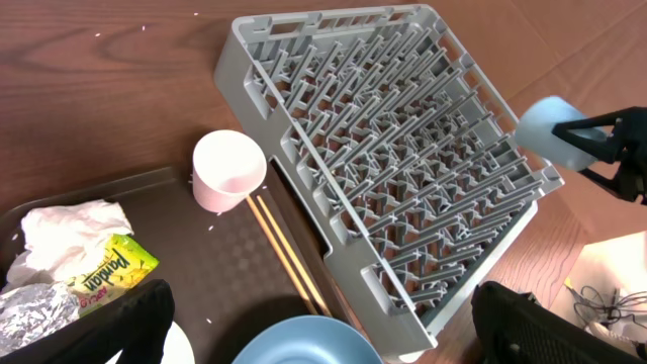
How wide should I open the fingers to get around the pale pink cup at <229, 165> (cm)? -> Around 7.4 cm
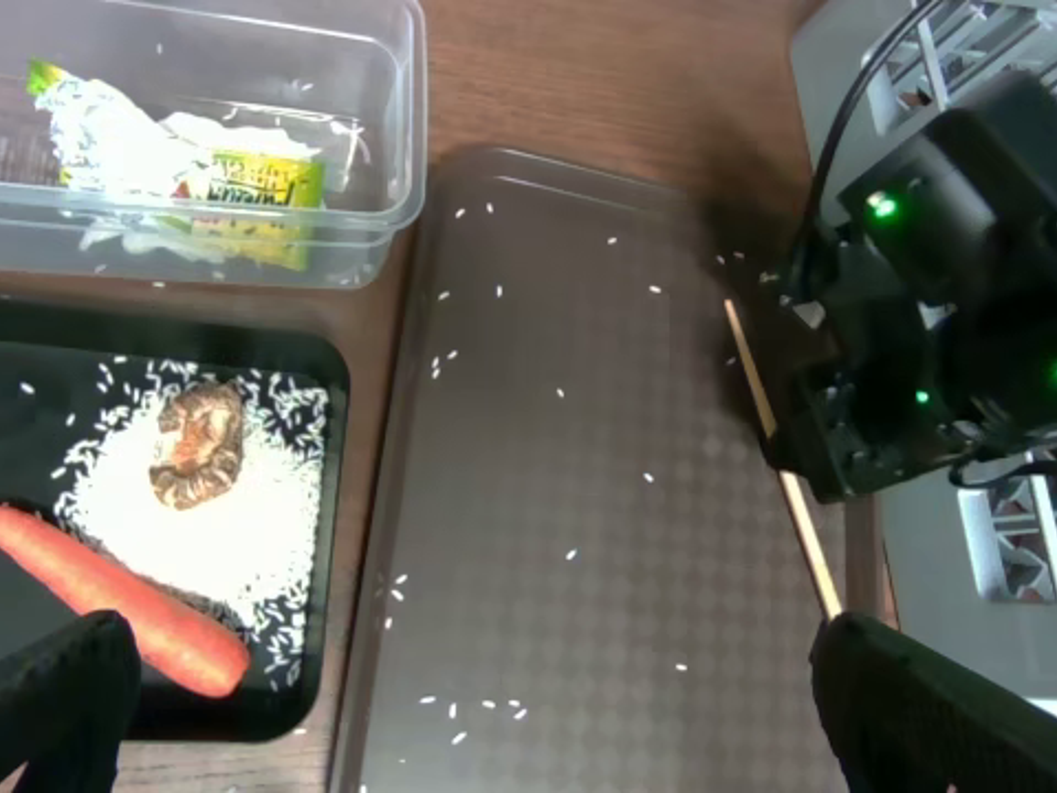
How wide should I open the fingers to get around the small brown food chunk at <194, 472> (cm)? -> Around 3.9 cm
